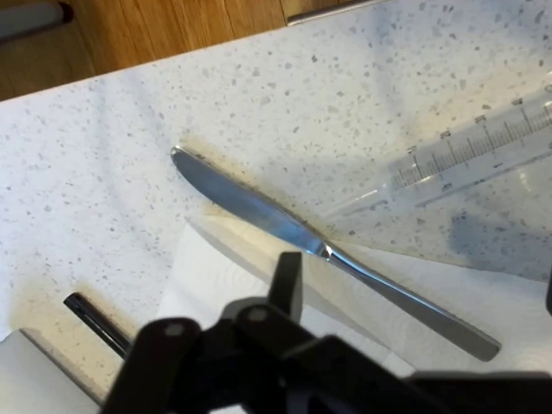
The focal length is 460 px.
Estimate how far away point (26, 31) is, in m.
1.206
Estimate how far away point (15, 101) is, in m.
0.281
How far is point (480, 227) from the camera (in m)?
0.255
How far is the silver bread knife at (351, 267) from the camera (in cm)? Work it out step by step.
Real span ≈ 22.6 cm
Endpoints: (172, 158), (496, 355)
Span in the image = √((496 − 172)² + (355 − 158)²) = 379 px
Depth = focal length × real span / span in the image = 460 × 22.6 / 379 = 27.4 cm
